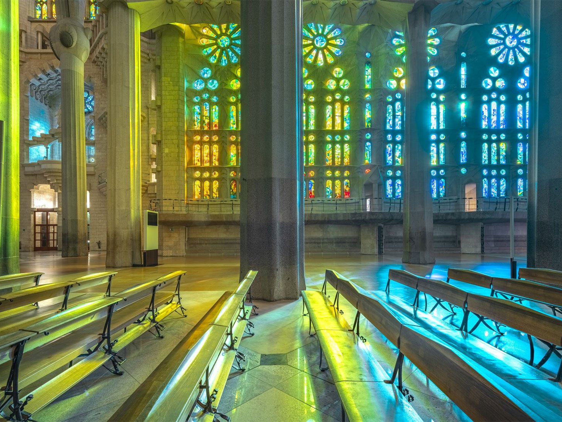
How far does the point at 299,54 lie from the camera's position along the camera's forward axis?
819 centimetres

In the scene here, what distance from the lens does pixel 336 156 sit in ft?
84.3

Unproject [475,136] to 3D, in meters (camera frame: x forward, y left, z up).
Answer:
(25.89, -16.77, 6.41)

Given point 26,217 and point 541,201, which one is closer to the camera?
point 541,201

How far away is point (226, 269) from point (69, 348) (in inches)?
368

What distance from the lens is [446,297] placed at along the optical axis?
452 centimetres

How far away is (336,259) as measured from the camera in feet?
54.6

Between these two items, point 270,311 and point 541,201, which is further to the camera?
point 541,201

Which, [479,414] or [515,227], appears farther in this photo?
[515,227]

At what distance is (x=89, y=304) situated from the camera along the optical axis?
332 centimetres

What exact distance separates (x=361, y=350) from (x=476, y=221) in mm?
20868

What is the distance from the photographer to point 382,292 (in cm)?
757

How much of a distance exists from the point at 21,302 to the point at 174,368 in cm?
315

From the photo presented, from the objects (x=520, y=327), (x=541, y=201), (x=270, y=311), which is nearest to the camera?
(x=520, y=327)

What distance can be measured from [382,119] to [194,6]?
16472mm

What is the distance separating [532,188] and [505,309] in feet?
25.4

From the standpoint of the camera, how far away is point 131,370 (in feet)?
11.2

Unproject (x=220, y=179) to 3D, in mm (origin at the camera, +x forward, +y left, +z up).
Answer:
(24284, 5015, 2585)

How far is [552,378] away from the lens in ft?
10.7

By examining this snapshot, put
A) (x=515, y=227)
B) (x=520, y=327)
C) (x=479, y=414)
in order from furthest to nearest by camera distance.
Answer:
(x=515, y=227) → (x=520, y=327) → (x=479, y=414)

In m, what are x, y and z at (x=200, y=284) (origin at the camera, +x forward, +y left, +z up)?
(8.75, 2.39, -2.19)

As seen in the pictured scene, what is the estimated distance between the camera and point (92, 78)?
26.7 meters

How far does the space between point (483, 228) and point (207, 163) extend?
69.8ft
